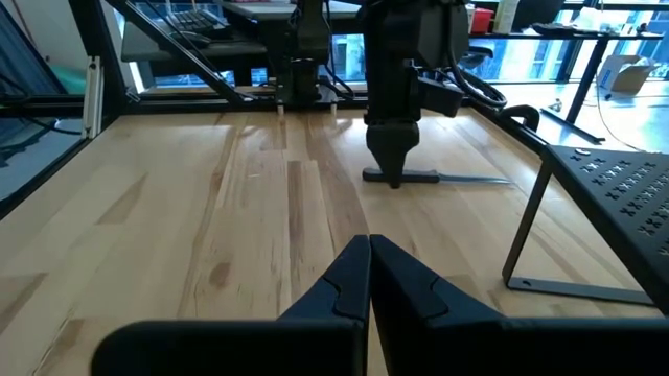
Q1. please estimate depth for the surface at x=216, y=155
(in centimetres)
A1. 52.0 centimetres

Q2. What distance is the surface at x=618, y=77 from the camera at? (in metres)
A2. 3.641 metres

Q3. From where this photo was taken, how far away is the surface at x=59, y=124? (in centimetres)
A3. 61.3 centimetres

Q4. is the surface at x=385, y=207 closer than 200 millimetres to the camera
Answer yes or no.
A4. No

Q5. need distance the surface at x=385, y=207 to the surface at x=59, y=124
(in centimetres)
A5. 61.9 centimetres

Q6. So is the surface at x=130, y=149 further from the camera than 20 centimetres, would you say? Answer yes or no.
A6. Yes

